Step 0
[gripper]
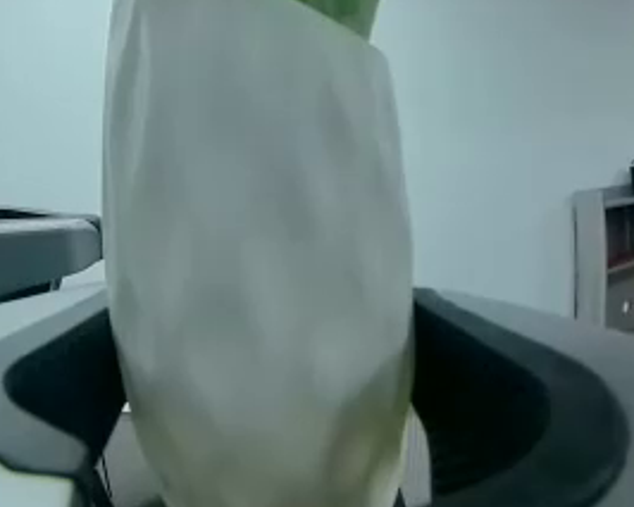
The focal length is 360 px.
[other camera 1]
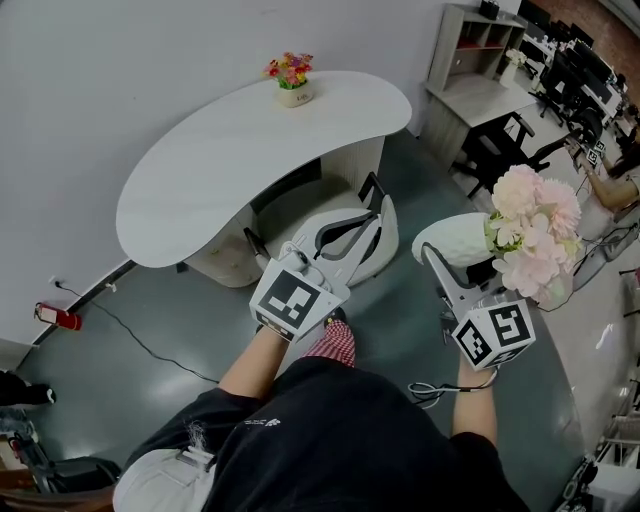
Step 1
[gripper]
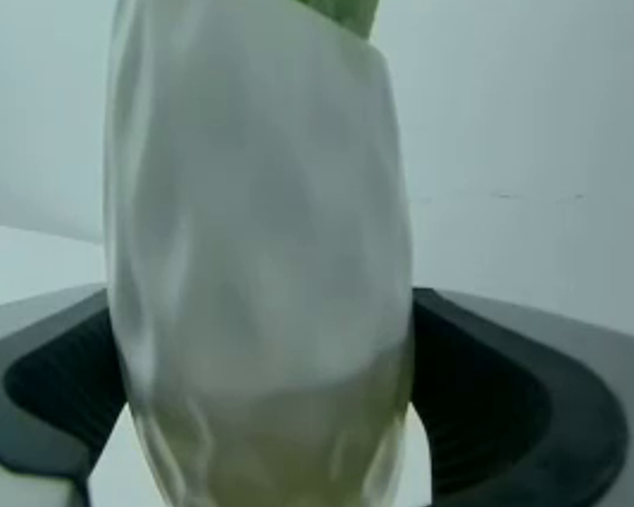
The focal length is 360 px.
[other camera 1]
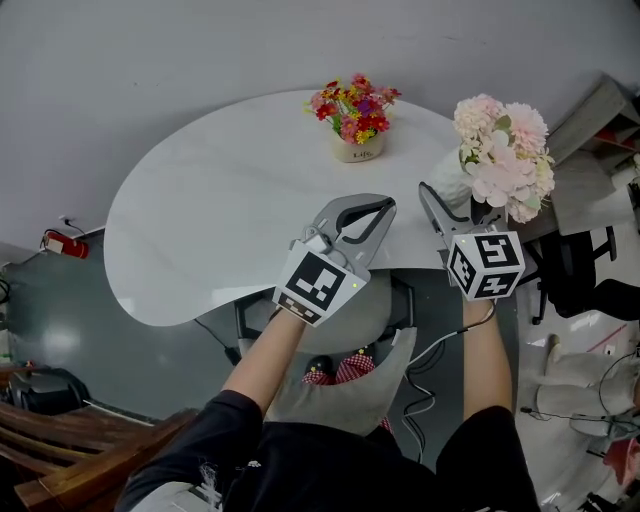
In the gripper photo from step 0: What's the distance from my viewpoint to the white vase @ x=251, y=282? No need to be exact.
About 8 centimetres

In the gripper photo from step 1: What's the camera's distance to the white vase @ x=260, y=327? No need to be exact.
About 6 centimetres

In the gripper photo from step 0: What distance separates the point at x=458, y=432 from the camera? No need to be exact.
About 10 centimetres

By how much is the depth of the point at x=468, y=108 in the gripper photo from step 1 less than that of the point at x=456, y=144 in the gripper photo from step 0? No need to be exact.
72 centimetres

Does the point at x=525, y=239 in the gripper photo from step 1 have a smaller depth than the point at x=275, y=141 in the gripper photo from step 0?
No

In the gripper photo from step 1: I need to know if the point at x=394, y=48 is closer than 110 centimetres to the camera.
Yes

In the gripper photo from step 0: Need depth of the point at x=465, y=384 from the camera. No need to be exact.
About 9 centimetres

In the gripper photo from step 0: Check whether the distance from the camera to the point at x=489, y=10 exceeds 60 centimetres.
Yes

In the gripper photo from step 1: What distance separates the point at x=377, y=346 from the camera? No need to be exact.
About 7 centimetres

